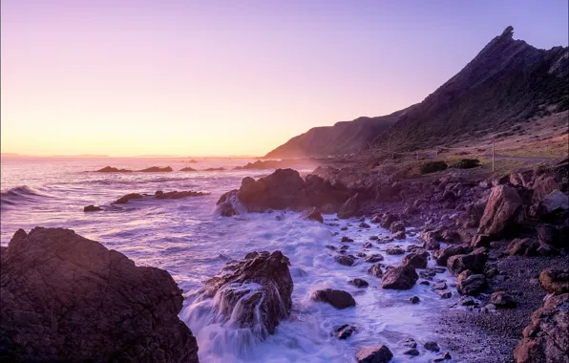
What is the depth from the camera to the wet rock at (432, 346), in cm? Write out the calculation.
Edges: (423, 346), (439, 347)
Physical span across the line of sight ≈ 31.5 cm
Span in pixels = sqrt((439 - 423)^2 + (347 - 346)^2) = 16 px
Focal length ≈ 390 px
Distance = focal length * physical span / span in pixels = 390 * 31.5 / 16 = 767.8 cm
